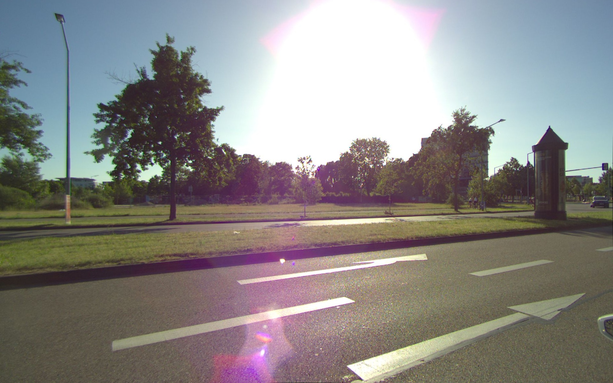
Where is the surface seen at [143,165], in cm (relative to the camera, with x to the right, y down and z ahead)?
(-1117, -182, 2120)

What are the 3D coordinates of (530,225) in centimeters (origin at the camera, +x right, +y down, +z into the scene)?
(949, 132, 1348)

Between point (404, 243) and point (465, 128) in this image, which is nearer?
point (404, 243)

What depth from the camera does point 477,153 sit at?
117 ft

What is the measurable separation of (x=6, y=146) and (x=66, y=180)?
3272 millimetres

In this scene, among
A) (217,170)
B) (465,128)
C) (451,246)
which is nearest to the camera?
(451,246)

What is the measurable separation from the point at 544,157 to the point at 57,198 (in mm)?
51203

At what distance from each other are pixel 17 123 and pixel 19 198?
3157 centimetres

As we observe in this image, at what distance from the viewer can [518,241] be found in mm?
10025

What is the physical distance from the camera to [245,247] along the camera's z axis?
7.20 meters

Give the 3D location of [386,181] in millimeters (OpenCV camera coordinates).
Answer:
(7473, -1151, 30292)

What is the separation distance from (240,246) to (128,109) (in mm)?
17107

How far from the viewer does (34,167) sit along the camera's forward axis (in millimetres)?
67520

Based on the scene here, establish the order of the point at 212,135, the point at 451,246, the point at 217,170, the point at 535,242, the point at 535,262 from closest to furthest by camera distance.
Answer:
the point at 535,262, the point at 451,246, the point at 535,242, the point at 212,135, the point at 217,170

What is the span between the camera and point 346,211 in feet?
99.8

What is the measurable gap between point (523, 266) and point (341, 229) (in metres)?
5.13

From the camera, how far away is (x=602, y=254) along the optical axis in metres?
8.06

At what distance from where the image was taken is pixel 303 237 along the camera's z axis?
864 cm

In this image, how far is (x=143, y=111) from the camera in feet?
63.8

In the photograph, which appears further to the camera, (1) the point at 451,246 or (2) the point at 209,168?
(2) the point at 209,168

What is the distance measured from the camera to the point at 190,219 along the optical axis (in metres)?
19.6

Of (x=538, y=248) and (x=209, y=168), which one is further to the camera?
(x=209, y=168)

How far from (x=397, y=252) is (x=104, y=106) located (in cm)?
1927
